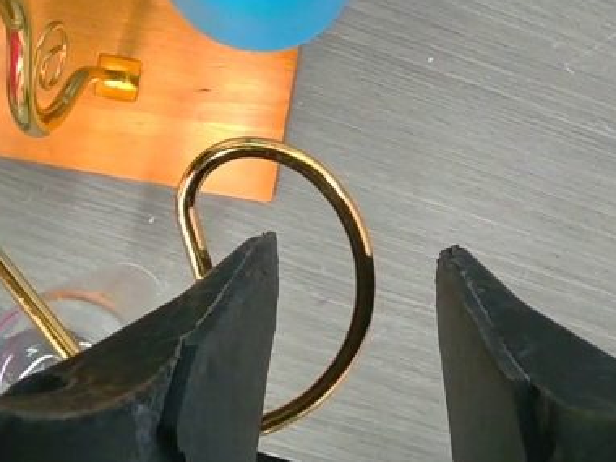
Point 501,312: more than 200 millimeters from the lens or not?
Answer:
no
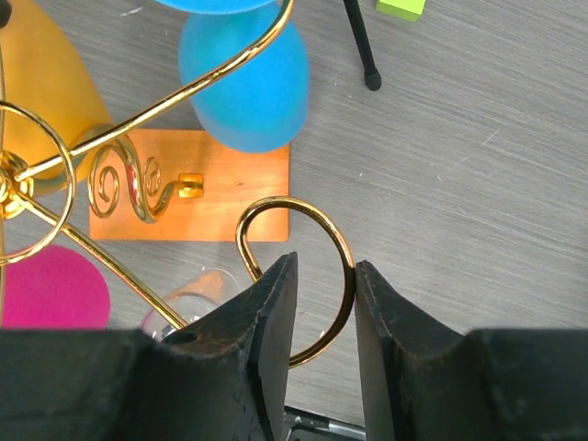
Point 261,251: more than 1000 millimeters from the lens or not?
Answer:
no
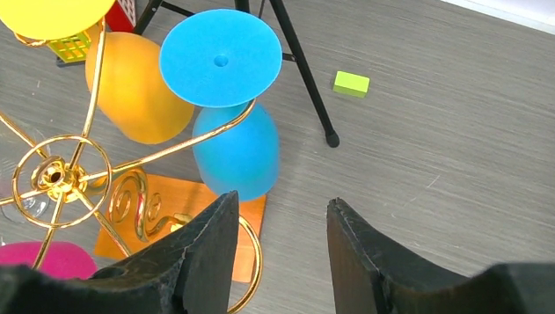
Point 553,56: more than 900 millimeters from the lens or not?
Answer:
no
